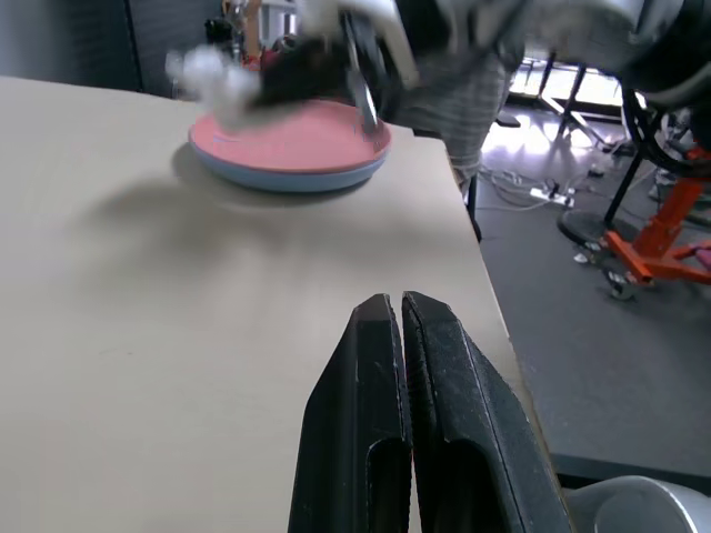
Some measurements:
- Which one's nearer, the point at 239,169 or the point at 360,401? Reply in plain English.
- The point at 360,401 is the nearer one.
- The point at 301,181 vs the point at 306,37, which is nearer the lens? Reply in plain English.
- The point at 306,37, by the look of it.
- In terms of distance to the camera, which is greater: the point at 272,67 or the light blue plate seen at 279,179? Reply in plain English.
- Farther: the light blue plate seen at 279,179
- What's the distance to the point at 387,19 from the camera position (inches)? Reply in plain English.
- Estimated at 8.9 inches.
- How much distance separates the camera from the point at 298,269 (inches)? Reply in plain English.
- Its depth is about 11.6 inches.
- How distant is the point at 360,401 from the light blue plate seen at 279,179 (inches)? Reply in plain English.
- My estimate is 12.6 inches.
